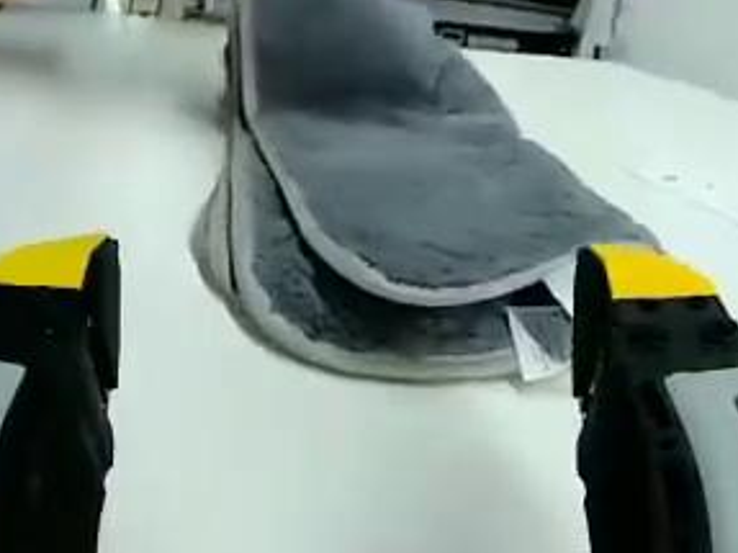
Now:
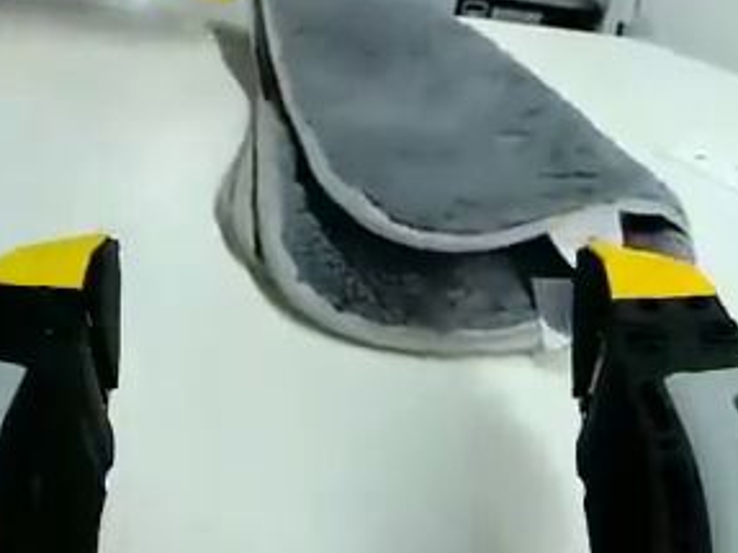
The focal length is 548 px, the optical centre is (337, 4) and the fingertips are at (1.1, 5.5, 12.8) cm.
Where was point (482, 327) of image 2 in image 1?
[454, 354]
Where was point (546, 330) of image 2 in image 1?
[522, 356]
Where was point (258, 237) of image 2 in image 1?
[232, 270]
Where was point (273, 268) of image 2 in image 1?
[247, 300]
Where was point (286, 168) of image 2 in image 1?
[260, 200]
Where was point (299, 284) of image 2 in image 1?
[272, 314]
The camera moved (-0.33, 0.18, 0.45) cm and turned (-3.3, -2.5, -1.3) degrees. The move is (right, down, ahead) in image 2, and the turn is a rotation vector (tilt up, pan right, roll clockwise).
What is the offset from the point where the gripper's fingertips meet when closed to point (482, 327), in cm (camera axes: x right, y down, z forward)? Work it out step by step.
Same point in image 1: (454, 354)
Lens distortion: too large to triangulate
Depth ≈ 13.4 cm
Right of the camera ≈ 4.2 cm
Down from the camera ≈ 9.3 cm
Offset = (right, down, depth) - fingertips = (4.2, 9.3, 13.4) - (1.1, 5.5, 12.8) = (3.1, 3.8, 0.6) cm
Is that point where the fingertips would close? no
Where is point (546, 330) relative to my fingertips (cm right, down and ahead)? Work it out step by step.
Same point in image 1: (522, 356)
Lens distortion: too large to triangulate
Depth ≈ 13.3 cm
Right of the camera ≈ 6.2 cm
Down from the camera ≈ 9.7 cm
Offset = (right, down, depth) - fingertips = (6.2, 9.7, 13.3) - (1.1, 5.5, 12.8) = (5.1, 4.2, 0.5) cm
Is that point where the fingertips would close? no
